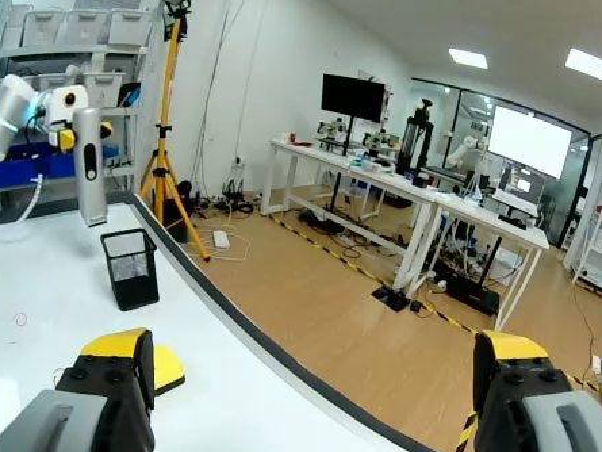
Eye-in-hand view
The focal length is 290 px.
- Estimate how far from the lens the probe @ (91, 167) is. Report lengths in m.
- The camera is 0.343 m from the probe @ (91, 167).
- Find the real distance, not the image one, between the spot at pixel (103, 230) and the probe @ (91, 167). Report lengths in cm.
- roughly 26.8 cm
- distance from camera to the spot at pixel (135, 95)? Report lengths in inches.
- It's roughly 59.7 in from the lens.
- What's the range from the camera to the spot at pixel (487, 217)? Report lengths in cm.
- Depth: 150.1 cm.
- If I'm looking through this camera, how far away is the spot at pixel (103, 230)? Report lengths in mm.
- The camera is 549 mm from the spot at pixel (103, 230).
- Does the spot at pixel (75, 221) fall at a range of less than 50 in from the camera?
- yes
